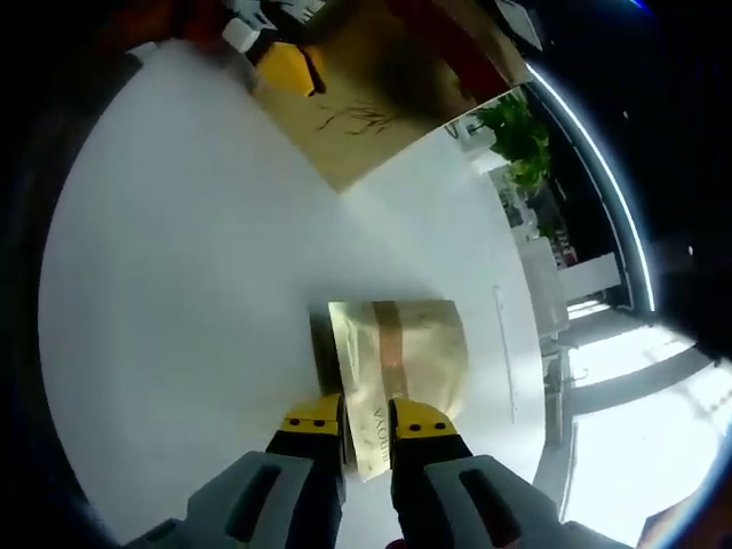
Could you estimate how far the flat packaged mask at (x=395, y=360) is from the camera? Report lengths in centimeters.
About 15.7cm from the camera.
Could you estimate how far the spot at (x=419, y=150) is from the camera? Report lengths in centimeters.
About 36.2cm from the camera.
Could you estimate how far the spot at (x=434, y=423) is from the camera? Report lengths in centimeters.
About 8.1cm from the camera.
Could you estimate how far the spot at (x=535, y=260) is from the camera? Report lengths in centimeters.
About 96.4cm from the camera.
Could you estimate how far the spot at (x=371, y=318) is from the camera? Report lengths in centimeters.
About 15.1cm from the camera.
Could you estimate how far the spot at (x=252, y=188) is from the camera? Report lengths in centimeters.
About 13.0cm from the camera.
